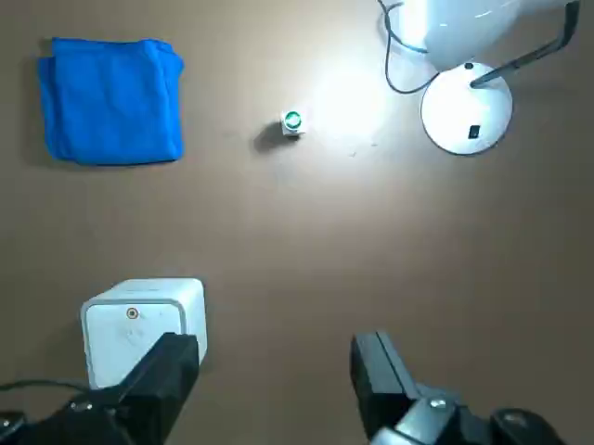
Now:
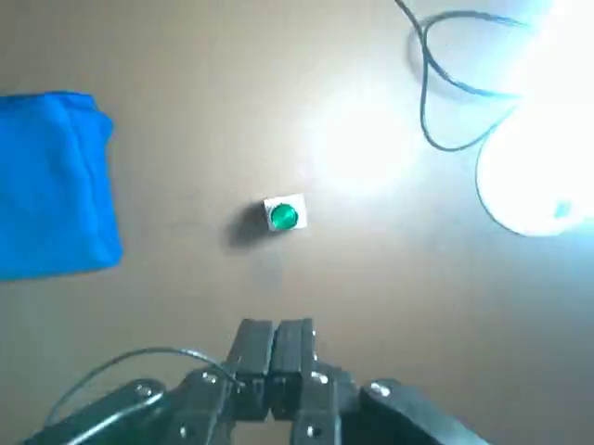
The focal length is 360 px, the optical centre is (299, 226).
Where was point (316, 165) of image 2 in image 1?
[314, 98]
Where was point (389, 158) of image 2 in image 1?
[363, 96]
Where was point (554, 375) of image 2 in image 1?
[472, 255]
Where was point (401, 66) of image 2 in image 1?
[373, 34]
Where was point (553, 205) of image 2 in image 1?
[471, 132]
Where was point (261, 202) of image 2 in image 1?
[277, 118]
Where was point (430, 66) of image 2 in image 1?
[391, 36]
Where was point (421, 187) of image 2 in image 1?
[384, 117]
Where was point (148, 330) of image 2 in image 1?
[195, 208]
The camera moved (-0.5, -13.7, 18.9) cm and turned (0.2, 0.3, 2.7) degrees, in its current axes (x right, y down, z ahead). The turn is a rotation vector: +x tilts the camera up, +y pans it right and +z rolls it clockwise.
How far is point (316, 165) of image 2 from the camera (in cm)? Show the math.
In image 1: (314, 98)
Lens distortion: small
With the camera's turn undone = (314, 98) rotated by (-0.2, -0.3, -2.7) degrees = (306, 99)
Shift in y = 99 - 165 = -66 px
Pixels from centre = 99 - 226 = -127 px
Depth = (focal length · move down - pixels from centre · move ahead) / shift = (360 · (-13.7) - (-127) · 18.9) / (-66) = (-4932 - (-2400.3)) / (-66) = -2531.7 / (-66) = 38.4 cm
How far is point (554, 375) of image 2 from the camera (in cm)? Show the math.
In image 1: (472, 255)
Lens distortion: small
With the camera's turn undone = (472, 255) rotated by (-0.2, -0.3, -2.7) degrees = (471, 248)
Shift in y = 248 - 375 = -127 px
Pixels from centre = 248 - 226 = 22 px
Depth = (focal length · move down - pixels from centre · move ahead) / shift = (360 · (-13.7) - 22 · 18.9) / (-127) = (-4932 - 415.8) / (-127) = -5347.8 / (-127) = 42.1 cm
